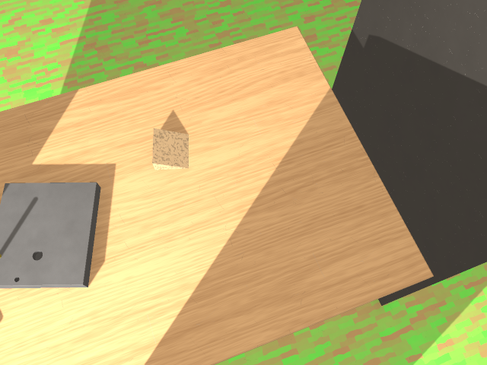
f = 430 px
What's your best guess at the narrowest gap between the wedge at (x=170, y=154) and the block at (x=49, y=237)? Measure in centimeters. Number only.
10.3
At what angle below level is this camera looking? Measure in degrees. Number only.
67
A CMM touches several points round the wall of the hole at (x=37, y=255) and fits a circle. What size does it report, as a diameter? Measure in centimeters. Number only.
1.7
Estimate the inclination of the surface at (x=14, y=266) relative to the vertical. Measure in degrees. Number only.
90
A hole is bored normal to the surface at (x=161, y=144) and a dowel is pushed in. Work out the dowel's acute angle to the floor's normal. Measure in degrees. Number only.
25
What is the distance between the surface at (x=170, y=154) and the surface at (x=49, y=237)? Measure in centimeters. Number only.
25.2
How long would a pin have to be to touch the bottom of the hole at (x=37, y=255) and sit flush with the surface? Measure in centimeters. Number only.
1.0
